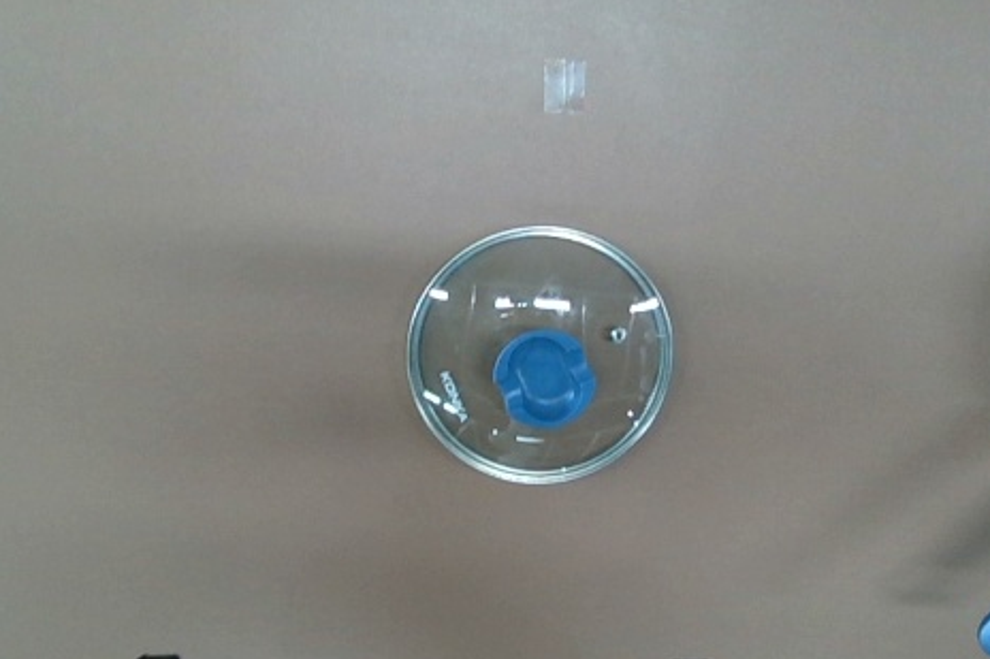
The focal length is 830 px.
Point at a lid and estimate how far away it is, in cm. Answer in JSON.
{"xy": [540, 331], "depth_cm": 48.8}
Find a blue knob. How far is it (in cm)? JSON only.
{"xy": [545, 376], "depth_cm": 48.8}
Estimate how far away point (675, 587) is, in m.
0.59
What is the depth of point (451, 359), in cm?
54.1
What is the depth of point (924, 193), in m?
0.51
